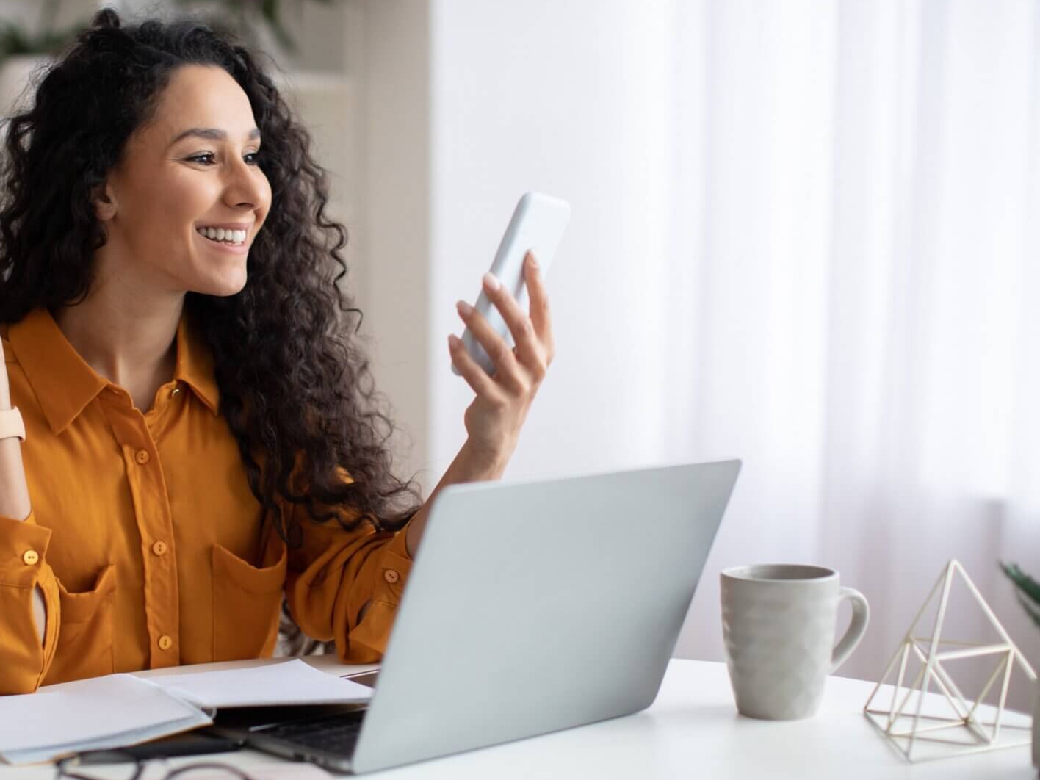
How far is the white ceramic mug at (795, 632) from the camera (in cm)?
112.3
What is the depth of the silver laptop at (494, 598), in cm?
102.6
